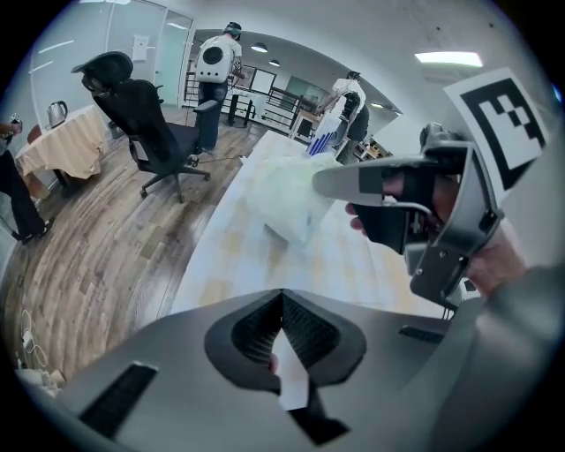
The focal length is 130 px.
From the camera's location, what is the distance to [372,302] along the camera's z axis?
0.628 feet

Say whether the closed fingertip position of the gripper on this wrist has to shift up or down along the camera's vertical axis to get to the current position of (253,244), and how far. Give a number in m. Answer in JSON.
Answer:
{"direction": "up", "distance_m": 0.027}

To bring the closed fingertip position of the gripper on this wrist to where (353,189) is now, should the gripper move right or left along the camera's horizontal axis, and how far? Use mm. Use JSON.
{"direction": "right", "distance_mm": 49}

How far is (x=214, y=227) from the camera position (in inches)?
6.69

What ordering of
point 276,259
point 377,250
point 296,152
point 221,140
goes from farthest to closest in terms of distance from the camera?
point 221,140 > point 296,152 > point 377,250 > point 276,259

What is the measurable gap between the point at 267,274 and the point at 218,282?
0.06 meters

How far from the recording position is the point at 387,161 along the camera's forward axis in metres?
0.07

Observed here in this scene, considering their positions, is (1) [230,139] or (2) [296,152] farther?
(1) [230,139]

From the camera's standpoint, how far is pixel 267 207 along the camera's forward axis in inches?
5.92

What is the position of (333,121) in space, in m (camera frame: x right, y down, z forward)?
(0.180, -0.352, 0.367)

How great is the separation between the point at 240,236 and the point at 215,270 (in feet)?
0.19

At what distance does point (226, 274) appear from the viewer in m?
0.14

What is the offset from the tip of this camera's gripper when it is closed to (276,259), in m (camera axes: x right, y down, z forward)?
(-0.013, -0.006, 0.069)

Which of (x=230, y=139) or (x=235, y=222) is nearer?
(x=235, y=222)

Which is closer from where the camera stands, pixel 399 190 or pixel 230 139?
pixel 399 190

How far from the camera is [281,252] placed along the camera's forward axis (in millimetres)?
188

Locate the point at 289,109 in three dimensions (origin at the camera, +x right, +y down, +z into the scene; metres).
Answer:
(0.196, -2.517, 2.370)

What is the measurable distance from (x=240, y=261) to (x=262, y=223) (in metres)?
0.07

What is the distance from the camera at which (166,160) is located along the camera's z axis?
0.64 metres

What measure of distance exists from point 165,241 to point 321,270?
959 mm

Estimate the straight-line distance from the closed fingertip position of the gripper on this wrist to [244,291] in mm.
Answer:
60

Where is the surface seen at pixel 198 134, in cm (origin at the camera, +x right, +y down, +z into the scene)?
(-61.3, -67.7, 78.9)

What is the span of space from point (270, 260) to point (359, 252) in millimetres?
201

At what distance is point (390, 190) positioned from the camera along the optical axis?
7.7 cm

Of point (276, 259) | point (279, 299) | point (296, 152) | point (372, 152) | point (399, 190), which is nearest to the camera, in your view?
point (399, 190)

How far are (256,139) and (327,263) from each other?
97.61 inches

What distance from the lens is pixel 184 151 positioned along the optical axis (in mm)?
699
